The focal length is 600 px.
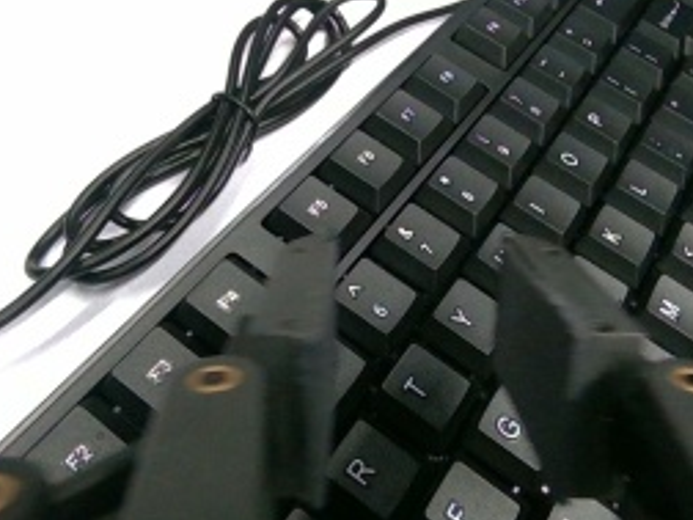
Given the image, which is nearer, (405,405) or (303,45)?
(405,405)

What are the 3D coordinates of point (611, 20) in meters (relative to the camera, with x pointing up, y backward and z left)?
(0.076, -0.184, -0.085)

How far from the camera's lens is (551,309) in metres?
0.08

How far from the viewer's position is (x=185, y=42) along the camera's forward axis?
188 mm

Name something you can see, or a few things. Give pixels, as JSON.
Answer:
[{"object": "cable coil", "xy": [196, 149]}]

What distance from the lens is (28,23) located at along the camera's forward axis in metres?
0.19

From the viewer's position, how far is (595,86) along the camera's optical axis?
0.556 ft

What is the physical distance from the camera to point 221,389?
0.219 feet

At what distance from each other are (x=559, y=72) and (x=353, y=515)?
0.13m

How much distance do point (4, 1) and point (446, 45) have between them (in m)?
0.14

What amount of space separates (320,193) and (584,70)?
0.303ft

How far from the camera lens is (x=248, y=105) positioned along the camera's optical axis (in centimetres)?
16.6

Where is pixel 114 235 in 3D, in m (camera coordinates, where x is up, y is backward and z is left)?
(0.006, -0.147, 0.057)

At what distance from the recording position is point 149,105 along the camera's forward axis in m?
0.17

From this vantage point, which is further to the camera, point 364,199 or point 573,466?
point 364,199

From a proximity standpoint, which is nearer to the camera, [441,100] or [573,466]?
[573,466]

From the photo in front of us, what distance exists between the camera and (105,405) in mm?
112

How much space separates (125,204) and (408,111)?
76 millimetres
